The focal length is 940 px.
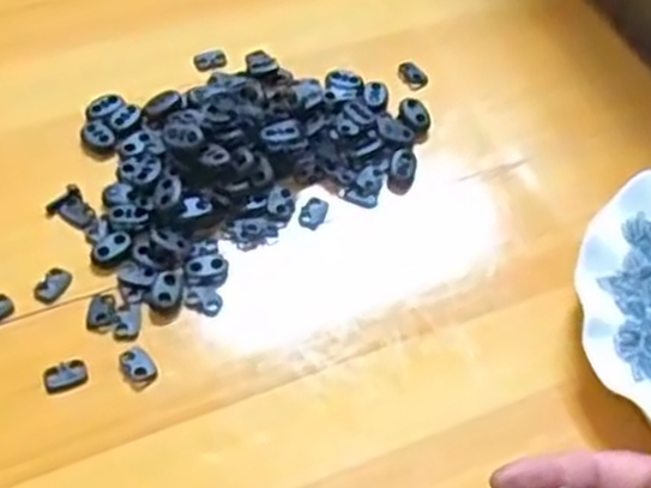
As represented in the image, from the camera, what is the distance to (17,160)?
0.50 meters

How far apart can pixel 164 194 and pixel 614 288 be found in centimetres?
22.2

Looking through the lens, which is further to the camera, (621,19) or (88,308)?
(621,19)

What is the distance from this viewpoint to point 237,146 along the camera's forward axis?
1.577 feet

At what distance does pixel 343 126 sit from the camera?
509mm

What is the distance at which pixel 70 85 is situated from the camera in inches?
21.27

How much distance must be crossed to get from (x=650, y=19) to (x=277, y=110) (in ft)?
0.75

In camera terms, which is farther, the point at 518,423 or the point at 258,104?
the point at 258,104

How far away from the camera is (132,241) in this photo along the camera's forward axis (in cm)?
46.2

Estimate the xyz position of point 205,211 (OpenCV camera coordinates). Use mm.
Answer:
(-59, -16, 471)

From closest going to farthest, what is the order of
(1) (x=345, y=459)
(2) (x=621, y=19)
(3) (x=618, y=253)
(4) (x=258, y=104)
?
(1) (x=345, y=459) → (3) (x=618, y=253) → (4) (x=258, y=104) → (2) (x=621, y=19)

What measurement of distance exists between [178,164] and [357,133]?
0.320 ft

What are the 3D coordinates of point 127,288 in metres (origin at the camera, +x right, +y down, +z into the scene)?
(-0.093, 0.021, 0.450)

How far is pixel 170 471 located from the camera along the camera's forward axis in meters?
0.41

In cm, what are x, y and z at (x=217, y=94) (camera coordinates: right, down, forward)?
(-5.9, -8.2, 51.9)

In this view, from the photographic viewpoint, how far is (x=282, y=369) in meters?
0.43

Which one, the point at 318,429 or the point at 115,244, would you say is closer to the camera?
the point at 318,429

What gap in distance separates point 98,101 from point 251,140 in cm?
9.8

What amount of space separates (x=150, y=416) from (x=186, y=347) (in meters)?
0.04

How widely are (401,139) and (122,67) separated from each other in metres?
0.17

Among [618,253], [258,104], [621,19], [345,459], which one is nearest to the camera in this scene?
[345,459]

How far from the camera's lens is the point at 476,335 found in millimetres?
443

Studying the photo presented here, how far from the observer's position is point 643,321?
0.43 metres
